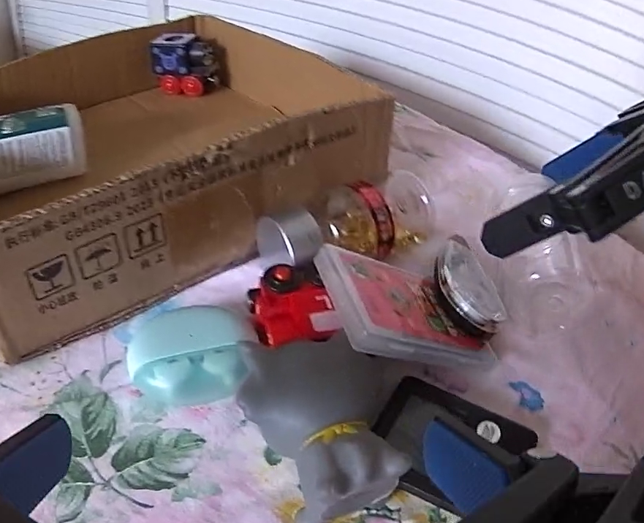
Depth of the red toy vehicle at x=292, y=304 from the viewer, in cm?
24.6
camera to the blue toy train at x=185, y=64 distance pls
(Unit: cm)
42.3
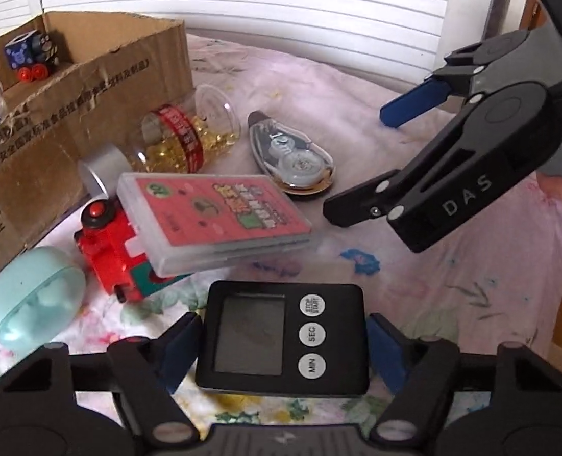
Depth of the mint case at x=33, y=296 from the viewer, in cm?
14.7
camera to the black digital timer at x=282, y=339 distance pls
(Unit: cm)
14.5
